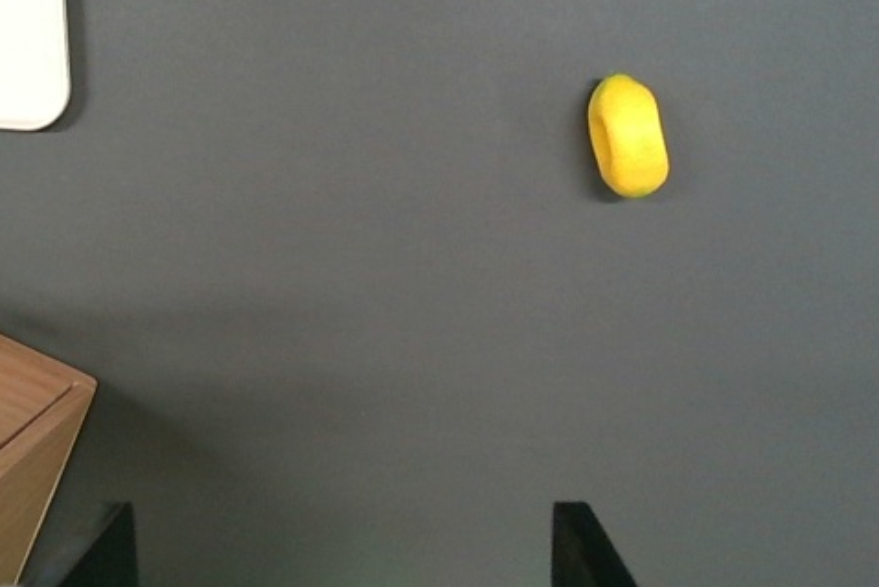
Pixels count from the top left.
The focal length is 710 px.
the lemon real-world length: 0.08 meters.
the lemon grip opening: 0.05 meters.
